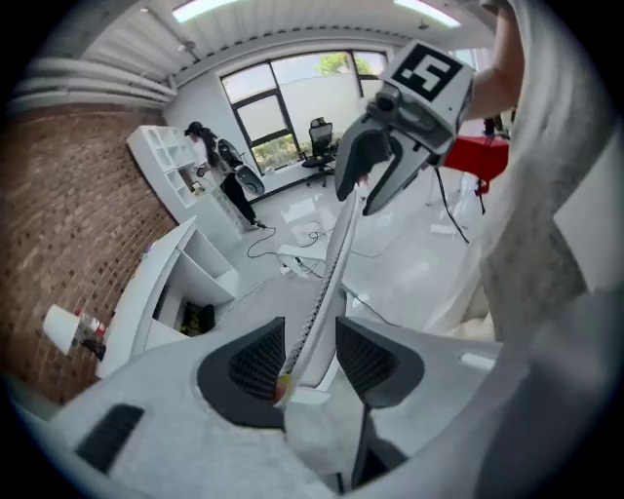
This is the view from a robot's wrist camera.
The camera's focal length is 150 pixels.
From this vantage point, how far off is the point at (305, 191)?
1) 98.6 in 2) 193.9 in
1)
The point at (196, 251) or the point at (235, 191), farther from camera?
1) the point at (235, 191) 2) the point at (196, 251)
1)
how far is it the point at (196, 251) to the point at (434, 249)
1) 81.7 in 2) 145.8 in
1)
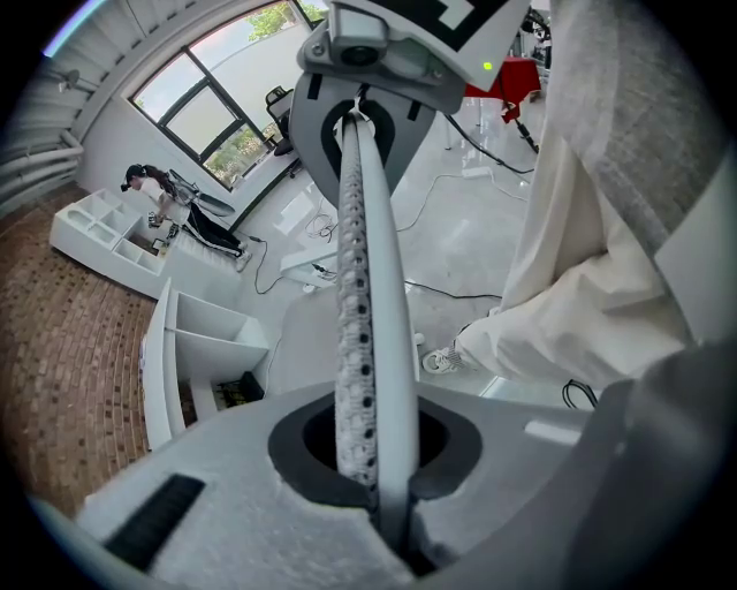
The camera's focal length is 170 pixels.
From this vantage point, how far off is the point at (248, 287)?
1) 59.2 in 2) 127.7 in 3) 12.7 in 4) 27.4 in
1)
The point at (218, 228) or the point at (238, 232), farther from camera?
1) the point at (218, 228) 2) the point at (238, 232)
2)
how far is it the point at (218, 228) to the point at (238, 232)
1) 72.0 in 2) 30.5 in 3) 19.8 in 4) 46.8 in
3)
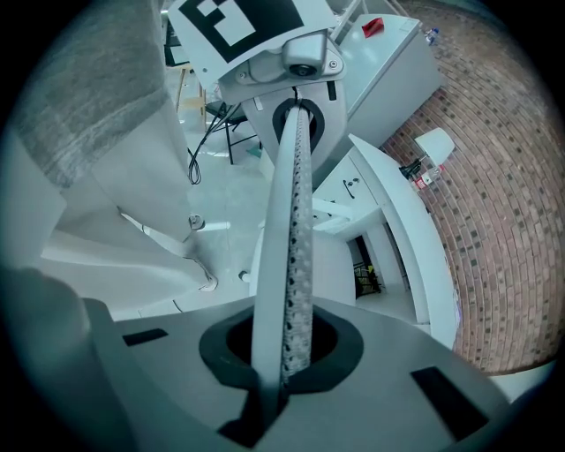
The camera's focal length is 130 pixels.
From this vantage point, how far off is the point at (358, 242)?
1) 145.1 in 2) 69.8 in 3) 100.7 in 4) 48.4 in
4)
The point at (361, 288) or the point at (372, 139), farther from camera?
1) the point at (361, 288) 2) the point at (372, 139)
1)
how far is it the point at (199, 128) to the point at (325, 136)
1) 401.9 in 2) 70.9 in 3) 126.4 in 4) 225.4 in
2)
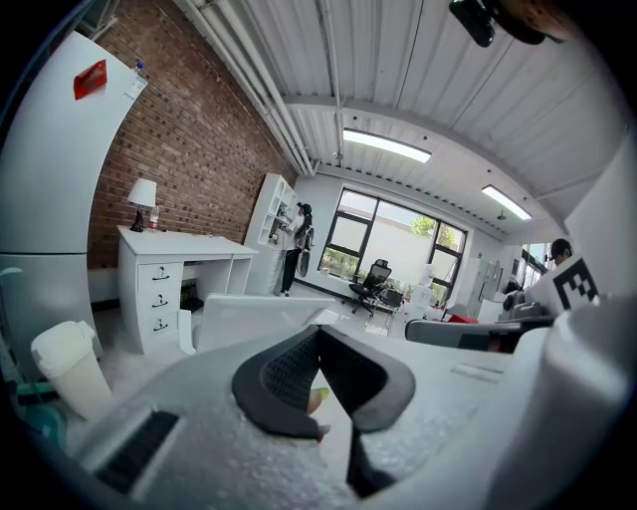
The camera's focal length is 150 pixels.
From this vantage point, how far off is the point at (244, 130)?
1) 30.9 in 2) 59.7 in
2)
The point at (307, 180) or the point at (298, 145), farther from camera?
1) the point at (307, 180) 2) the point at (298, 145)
1)
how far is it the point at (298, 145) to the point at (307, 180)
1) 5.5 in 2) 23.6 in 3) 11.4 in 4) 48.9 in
4)
